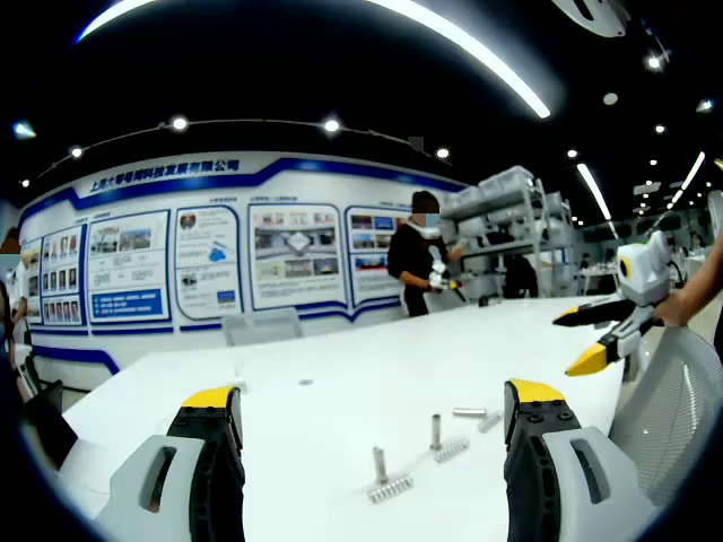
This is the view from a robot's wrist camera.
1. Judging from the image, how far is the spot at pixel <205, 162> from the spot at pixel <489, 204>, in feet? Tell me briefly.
About 10.6 feet.
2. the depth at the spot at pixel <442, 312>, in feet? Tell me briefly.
Maybe 5.0 feet.
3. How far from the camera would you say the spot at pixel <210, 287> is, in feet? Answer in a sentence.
That's 6.1 feet.
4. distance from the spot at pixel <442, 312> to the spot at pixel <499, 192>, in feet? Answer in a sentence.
They're about 5.3 feet apart.
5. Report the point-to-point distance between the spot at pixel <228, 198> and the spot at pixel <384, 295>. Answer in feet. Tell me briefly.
Roughly 6.4 feet.
